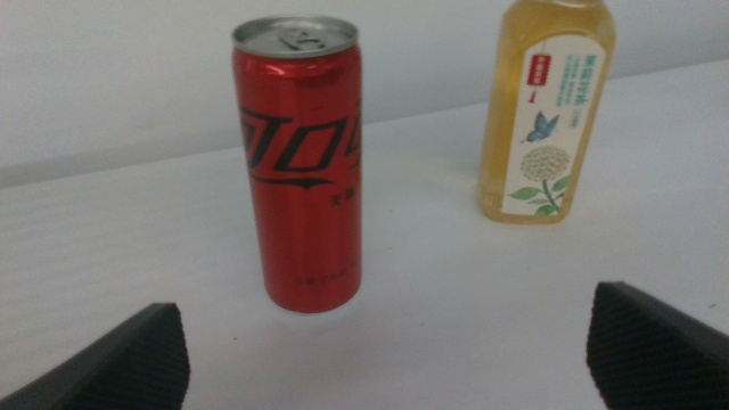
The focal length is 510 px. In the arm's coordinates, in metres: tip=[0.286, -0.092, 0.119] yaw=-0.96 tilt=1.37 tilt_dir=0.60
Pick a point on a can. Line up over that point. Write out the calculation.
Can: pixel (302, 170)
Going straight down, the gripper lands: below the image
Offset right in the image: about -0.032 m
Offset up in the image: about 0.119 m
Image right, in the arm's axes = (cos(yaw), sin(yaw)) = (cos(-0.96), sin(-0.96)) = (0.574, -0.819)
Image up, in the arm's axes = (-sin(yaw), cos(yaw)) = (0.819, 0.574)
Move = offset right * image right + offset up * image up = -0.032 * (0.574, -0.819) + 0.119 * (0.819, 0.574) = (0.079, 0.095) m
Target = tip + move = (0.286, -0.092) + (0.079, 0.095) = (0.365, 0.003) m
Distance to move = sqrt(0.079^2 + 0.095^2) = 0.124 m
Lined up to begin with (within 0.02 m)? 0.124 >= 0.02, so no
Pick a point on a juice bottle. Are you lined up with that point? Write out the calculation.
Juice bottle: pixel (543, 114)
Going straight down, the gripper lands: below the image
Offset right in the image: about 0.102 m
Offset up in the image: about 0.197 m
Image right, in the arm's axes = (cos(yaw), sin(yaw)) = (cos(-0.96), sin(-0.96)) = (0.574, -0.819)
Image up, in the arm's axes = (-sin(yaw), cos(yaw)) = (0.819, 0.574)
Move = offset right * image right + offset up * image up = 0.102 * (0.574, -0.819) + 0.197 * (0.819, 0.574) = (0.220, 0.030) m
Target = tip + move = (0.286, -0.092) + (0.220, 0.030) = (0.506, -0.062) m
Distance to move = sqrt(0.220^2 + 0.030^2) = 0.222 m
Lined up (within 0.02 m)? 0.222 >= 0.02, so no
